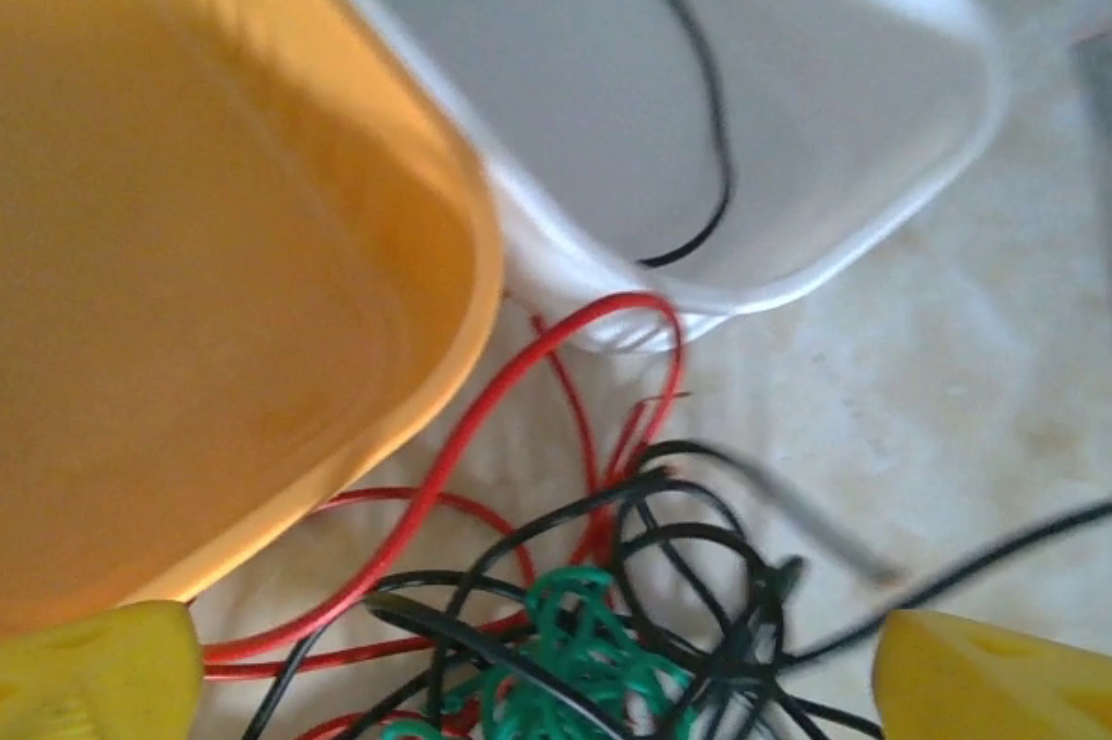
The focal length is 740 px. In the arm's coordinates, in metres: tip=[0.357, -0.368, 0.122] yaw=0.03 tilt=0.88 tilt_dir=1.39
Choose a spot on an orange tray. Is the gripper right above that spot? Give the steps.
Orange tray: pixel (225, 247)
Where the gripper would land: (442, 663)
Error right in the image ~ -0.065 m
Error up in the image ~ 0.106 m
Image right, in the arm's axes = (cos(yaw), sin(yaw)) = (cos(0.03), sin(0.03)) = (1.000, 0.030)
Image up, in the arm's axes = (-sin(yaw), cos(yaw)) = (-0.030, 1.000)
Move = error right * image right + error up * image up = -0.065 * (1.000, 0.030) + 0.106 * (-0.030, 1.000) = (-0.068, 0.104) m
Target = tip + move = (0.357, -0.368) + (-0.068, 0.104) = (0.289, -0.264) m
Distance to move = sqrt((-0.068)**2 + 0.104**2) = 0.124 m
Lined up (within 0.02 m)? 0.124 >= 0.02, so no
